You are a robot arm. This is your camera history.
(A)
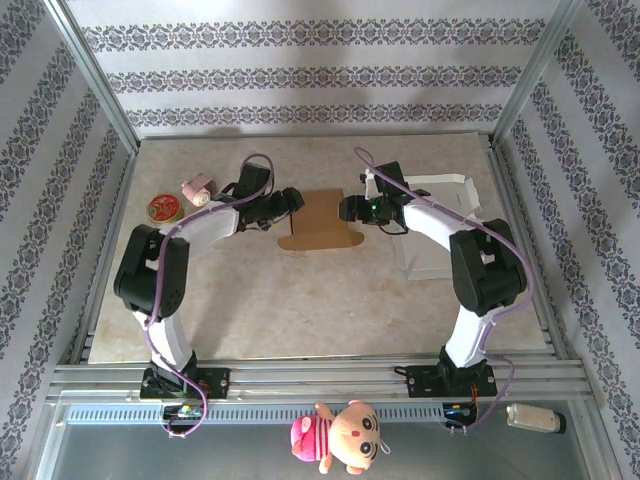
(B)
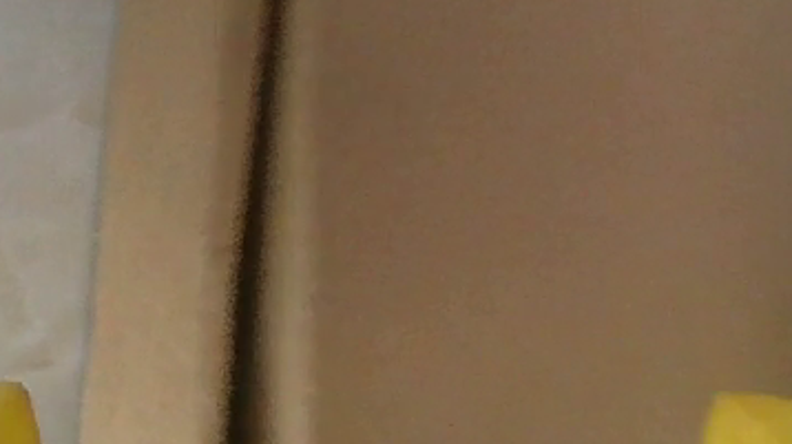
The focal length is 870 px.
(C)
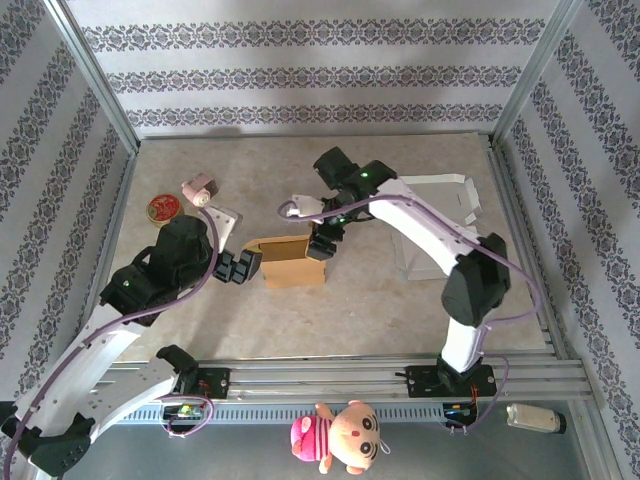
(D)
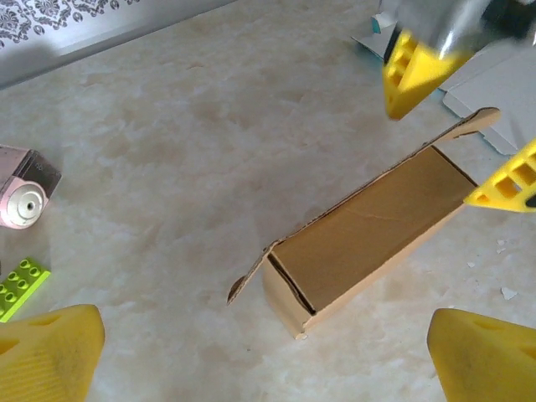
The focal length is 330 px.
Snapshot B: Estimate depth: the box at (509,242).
13.5 cm

